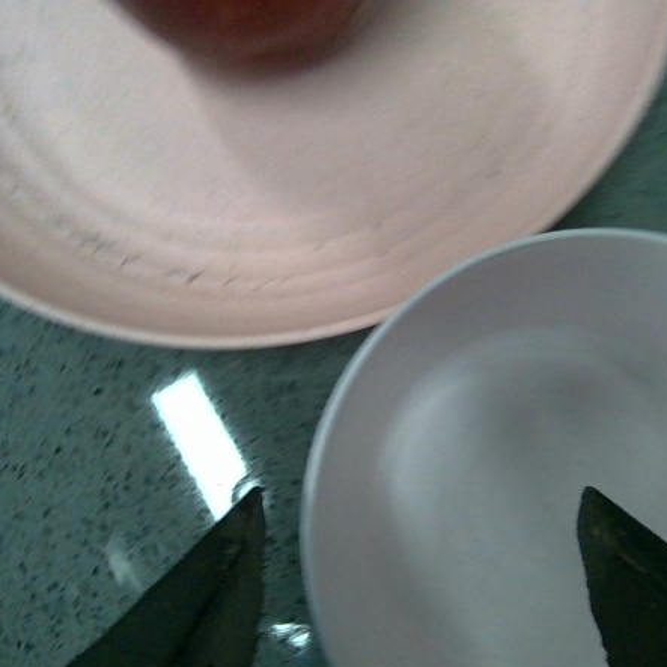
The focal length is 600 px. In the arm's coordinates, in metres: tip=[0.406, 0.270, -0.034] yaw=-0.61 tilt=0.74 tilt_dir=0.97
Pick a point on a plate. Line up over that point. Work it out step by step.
Plate: pixel (139, 194)
Going straight down, the gripper lands at: (392, 502)
Gap right in the picture ≈ -0.072 m
Gap up in the picture ≈ 0.084 m
Picture right, in the arm's axes = (cos(yaw), sin(yaw)) = (cos(-0.61), sin(-0.61)) = (0.820, -0.573)
Picture up, in the arm's axes = (-sin(yaw), cos(yaw)) = (0.573, 0.820)
Move = gap right × picture right + gap up × picture up = -0.072 × (0.820, -0.573) + 0.084 × (0.573, 0.820) = (-0.011, 0.110) m
New position = tip + move = (0.406, 0.270) + (-0.011, 0.110) = (0.395, 0.380) m
Length of the move = √((-0.011)² + 0.110²) = 0.111 m
Lined up already (within 0.02 m)? 0.111 ≥ 0.02, so no
